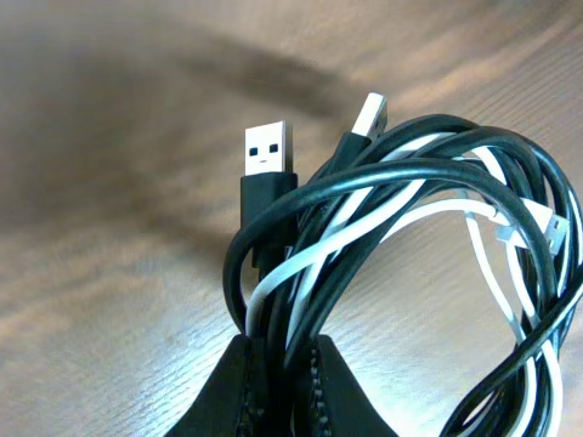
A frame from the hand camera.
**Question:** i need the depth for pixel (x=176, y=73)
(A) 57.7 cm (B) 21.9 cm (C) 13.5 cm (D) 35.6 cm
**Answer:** (B)

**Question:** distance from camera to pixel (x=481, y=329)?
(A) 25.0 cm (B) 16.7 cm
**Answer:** (A)

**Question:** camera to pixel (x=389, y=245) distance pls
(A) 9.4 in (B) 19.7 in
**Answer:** (A)

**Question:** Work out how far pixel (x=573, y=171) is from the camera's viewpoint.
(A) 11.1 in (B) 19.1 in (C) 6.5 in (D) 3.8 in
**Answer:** (A)

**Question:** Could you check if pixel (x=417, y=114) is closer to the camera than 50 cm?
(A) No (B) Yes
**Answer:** (B)

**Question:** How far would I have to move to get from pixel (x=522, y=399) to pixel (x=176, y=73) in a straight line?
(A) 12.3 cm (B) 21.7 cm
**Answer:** (B)

